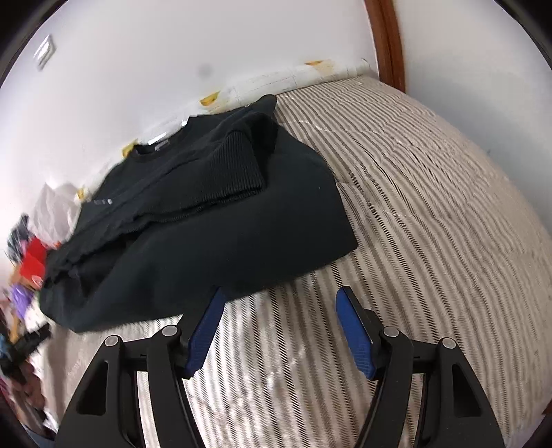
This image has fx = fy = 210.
Depth estimate for the spot at pixel x=325, y=375, please. Report lengths in cm. No need to be exact. Say it as you would aloud. Eleven centimetres
distance camera the spot at pixel x=269, y=61
Report lengths in cm. No need to be exact. Say it as you would aloud. Thirty-six centimetres
which is nearer, the spot at pixel x=462, y=220 or the spot at pixel x=137, y=98 The spot at pixel x=462, y=220
From where this photo was taken, how far away is the spot at pixel x=411, y=201? Report lengths in cm. No need to be exact. Say it as you would aloud. Seventeen centimetres
Which lies at a shorter distance from the camera: the spot at pixel x=378, y=241 or the spot at pixel x=339, y=407? The spot at pixel x=339, y=407
